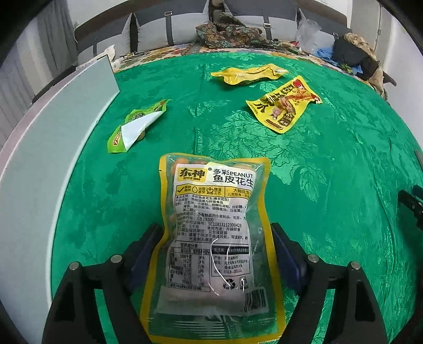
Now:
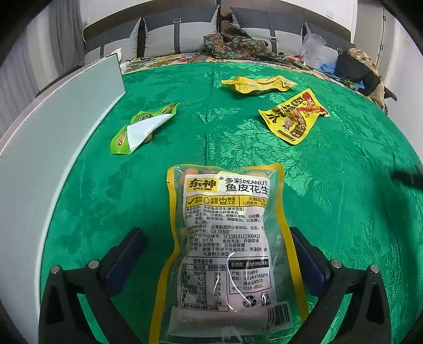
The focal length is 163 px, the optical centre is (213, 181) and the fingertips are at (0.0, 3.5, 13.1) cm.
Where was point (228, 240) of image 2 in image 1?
[212, 227]
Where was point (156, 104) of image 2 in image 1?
[149, 101]
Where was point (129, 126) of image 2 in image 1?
[123, 126]
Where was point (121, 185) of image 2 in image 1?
[118, 182]
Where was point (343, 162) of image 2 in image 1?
[333, 149]
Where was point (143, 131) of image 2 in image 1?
[136, 129]
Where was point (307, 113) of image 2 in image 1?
[296, 101]
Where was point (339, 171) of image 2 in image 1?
[328, 158]
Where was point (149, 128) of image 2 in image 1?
[142, 127]
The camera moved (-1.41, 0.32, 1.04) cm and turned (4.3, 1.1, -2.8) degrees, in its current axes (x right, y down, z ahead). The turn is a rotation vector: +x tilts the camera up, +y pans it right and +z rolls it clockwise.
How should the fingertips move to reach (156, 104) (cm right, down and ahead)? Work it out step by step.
In image 1: (149, 101)
Lens distortion: too large to triangulate
Depth by eye ≈ 22.9 cm
Right of the camera ≈ -9.1 cm
Down from the camera ≈ -12.3 cm
Offset = (right, down, depth) - fingertips = (-9.1, -12.3, 22.9) - (0.0, 3.5, 13.1) = (-9.1, -15.8, 9.8) cm
Between the fingers? no
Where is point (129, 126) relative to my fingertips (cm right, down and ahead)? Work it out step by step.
In image 1: (123, 126)
Lens distortion: too large to triangulate
Depth by eye ≈ 16.3 cm
Right of the camera ≈ -9.8 cm
Down from the camera ≈ -6.4 cm
Offset = (right, down, depth) - fingertips = (-9.8, -6.4, 16.3) - (0.0, 3.5, 13.1) = (-9.8, -9.9, 3.2) cm
Between the fingers? no
